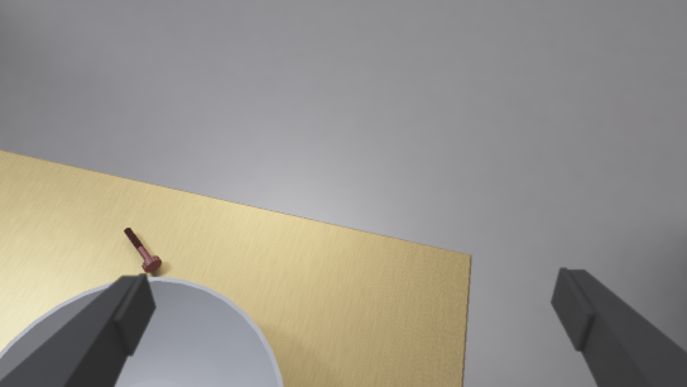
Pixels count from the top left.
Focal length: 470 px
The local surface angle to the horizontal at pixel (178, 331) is 41 degrees.
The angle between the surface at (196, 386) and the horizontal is 7 degrees.
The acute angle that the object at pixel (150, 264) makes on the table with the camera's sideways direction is 48 degrees.
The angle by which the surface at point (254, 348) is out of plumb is 24 degrees.
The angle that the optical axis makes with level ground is 57 degrees.
